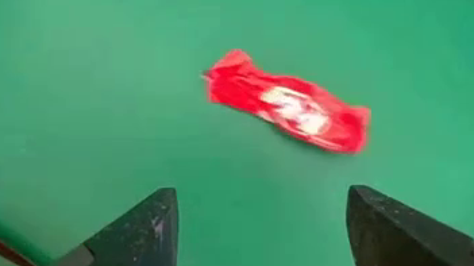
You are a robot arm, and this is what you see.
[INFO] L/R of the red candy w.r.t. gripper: right
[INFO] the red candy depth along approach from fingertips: 0.116 meters
